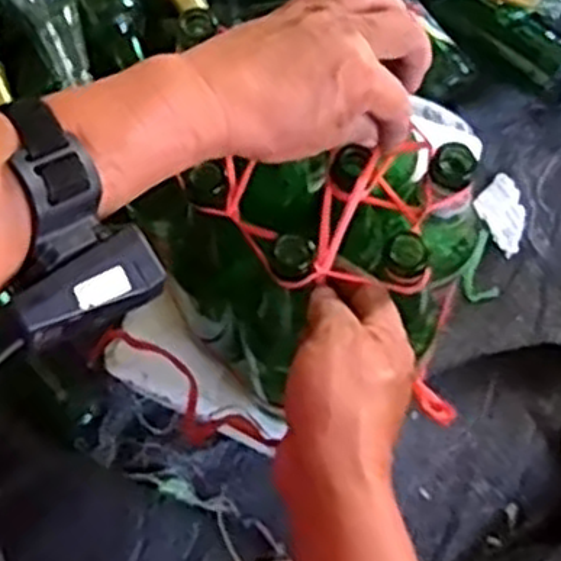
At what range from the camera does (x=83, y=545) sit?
834 mm

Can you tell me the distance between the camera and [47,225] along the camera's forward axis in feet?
1.316

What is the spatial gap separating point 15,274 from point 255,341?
241 mm

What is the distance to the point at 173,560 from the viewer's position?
828 mm

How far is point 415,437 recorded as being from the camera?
88.2 centimetres

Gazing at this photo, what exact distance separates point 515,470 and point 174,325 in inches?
13.39

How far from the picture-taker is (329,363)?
0.473 m

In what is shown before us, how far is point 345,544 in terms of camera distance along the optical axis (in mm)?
431

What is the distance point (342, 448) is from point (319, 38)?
0.676 ft

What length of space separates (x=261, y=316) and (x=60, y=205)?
8.94 inches

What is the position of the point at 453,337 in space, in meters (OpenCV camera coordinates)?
(0.163, 0.050, 0.890)

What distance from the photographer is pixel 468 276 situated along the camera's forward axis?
2.944 feet

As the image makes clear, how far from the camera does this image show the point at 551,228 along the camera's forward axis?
0.921m

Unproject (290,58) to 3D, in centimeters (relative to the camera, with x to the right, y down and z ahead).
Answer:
(0.5, -11.4, 45.8)

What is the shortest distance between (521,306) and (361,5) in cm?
47.4

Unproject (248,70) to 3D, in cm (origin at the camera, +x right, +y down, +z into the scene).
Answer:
(-1.6, -10.6, 45.0)

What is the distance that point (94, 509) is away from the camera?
83.7 centimetres

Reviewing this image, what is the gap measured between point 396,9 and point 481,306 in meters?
0.456
